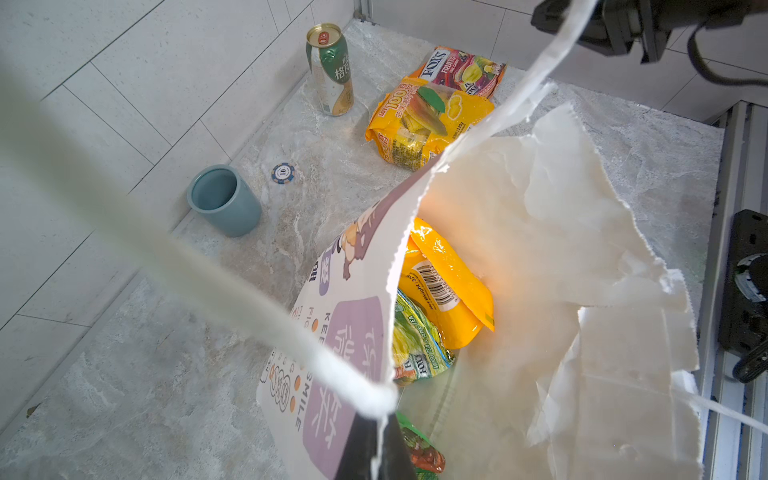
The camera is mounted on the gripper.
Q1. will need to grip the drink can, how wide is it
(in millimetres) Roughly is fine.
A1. 65

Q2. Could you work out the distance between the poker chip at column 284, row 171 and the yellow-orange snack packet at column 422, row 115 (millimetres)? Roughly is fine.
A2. 251

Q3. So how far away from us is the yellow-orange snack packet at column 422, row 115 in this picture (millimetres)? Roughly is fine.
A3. 432

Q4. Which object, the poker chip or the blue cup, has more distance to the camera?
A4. poker chip

